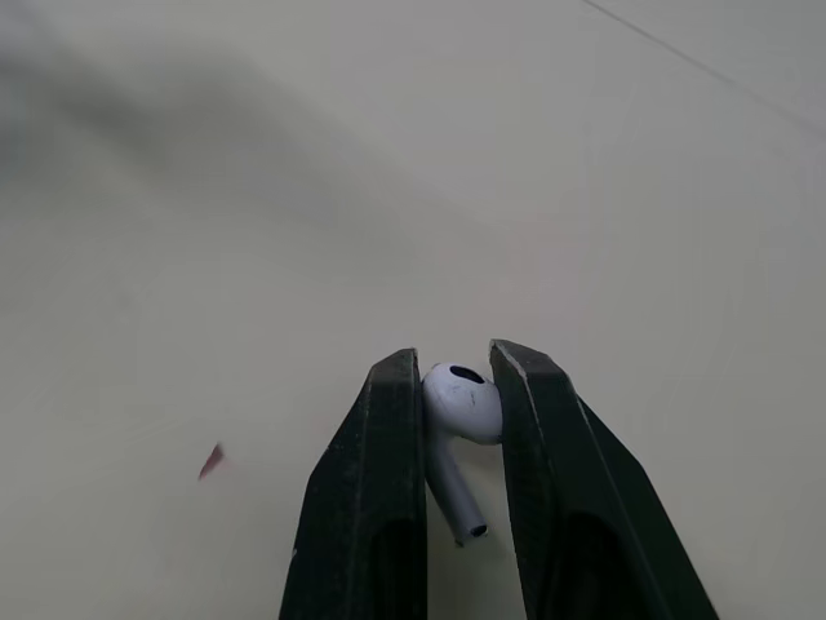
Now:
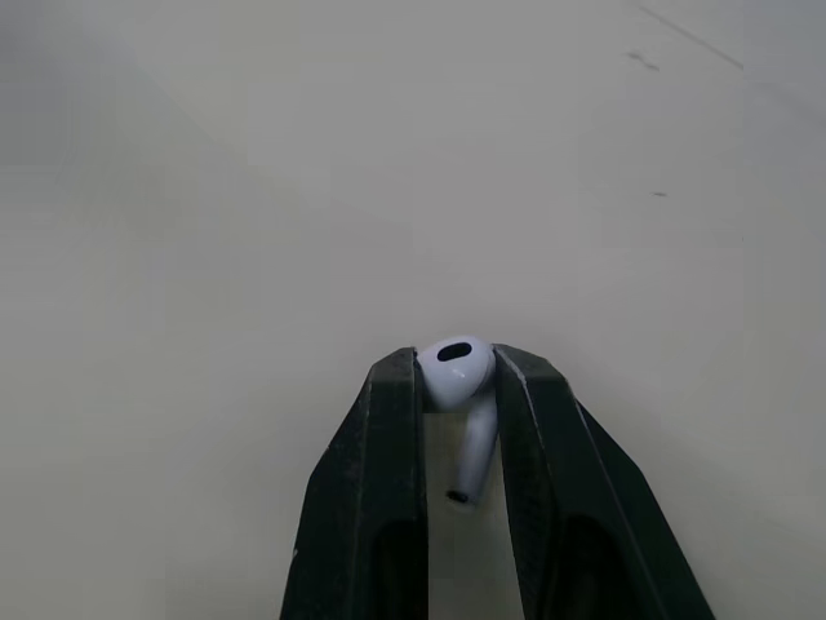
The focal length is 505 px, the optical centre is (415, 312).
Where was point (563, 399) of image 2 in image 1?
on the gripper
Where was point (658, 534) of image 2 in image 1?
on the gripper
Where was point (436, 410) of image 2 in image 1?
on the gripper
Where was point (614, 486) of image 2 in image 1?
on the gripper
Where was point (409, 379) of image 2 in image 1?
on the gripper
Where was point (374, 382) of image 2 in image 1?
on the gripper
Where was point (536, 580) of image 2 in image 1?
on the gripper
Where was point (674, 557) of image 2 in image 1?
on the gripper
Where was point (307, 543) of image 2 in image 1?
on the gripper
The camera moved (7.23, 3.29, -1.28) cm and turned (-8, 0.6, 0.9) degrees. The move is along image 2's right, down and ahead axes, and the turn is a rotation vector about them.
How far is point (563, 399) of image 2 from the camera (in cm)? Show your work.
Same point in image 1: it moves with the camera, so can't triangulate
Depth: about 7.3 cm
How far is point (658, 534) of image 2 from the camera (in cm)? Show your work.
Same point in image 1: it moves with the camera, so can't triangulate
Depth: about 5.9 cm
